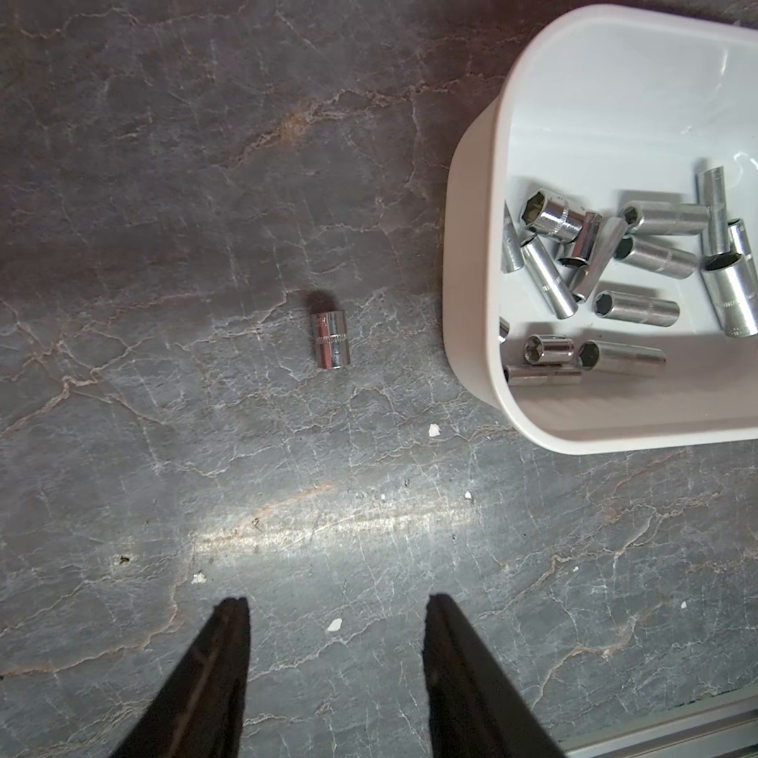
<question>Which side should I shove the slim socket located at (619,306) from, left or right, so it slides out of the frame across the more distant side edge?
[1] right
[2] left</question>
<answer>1</answer>
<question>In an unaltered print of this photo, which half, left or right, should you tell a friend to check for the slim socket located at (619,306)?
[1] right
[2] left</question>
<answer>1</answer>
